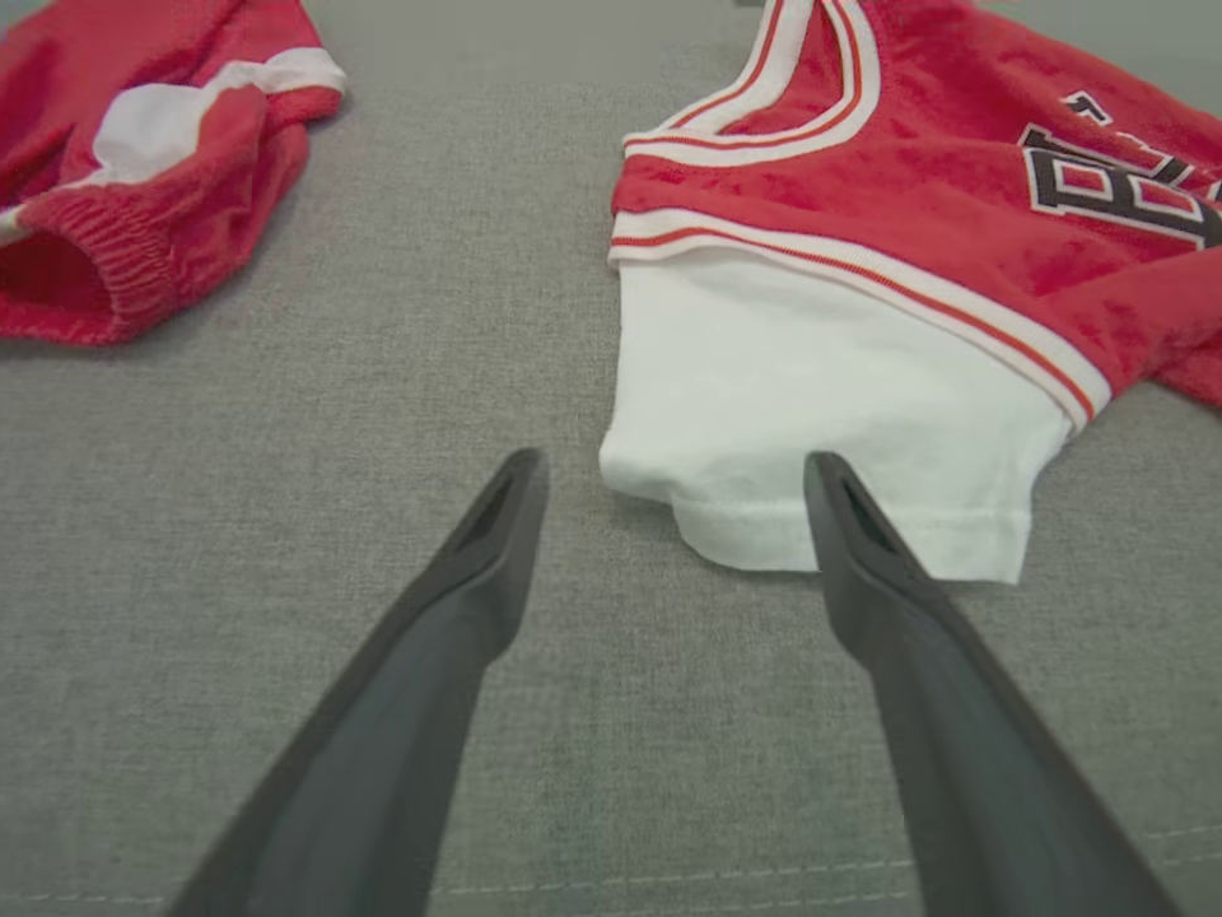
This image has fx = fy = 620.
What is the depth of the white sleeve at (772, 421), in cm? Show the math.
True size ≈ 11.0 cm
Edges: (618, 369), (1031, 509)
Size in pixels = √((1031 − 618)² + (509 − 369)²) = 436 px
Distance from the camera = focal length × true size ÷ size in pixels = 620 × 11.0 ÷ 436 = 15.6 cm
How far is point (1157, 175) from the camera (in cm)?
23.5
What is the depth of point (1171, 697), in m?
0.149
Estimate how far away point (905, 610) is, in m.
0.074
